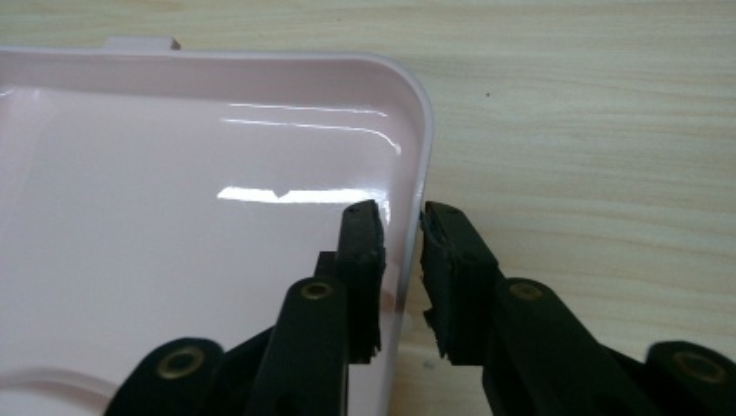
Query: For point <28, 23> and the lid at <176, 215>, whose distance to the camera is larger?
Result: Point <28, 23> is further away.
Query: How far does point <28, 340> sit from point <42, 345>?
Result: That's roughly 0.9 centimeters.
